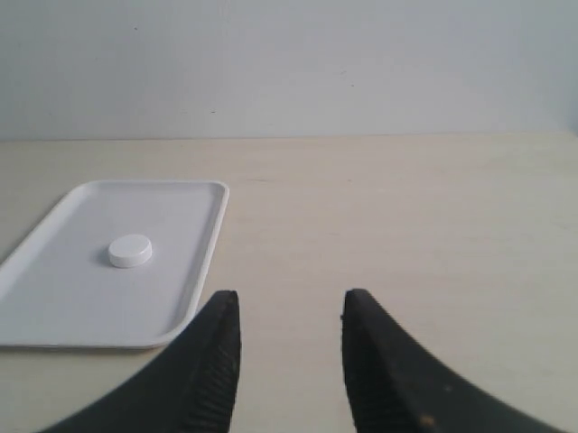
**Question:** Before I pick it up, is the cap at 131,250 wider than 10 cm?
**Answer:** No

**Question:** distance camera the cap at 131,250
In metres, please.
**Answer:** 0.433 m

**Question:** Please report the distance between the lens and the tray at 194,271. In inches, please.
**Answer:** 16.4 in

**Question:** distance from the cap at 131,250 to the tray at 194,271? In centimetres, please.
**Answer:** 6.9 cm

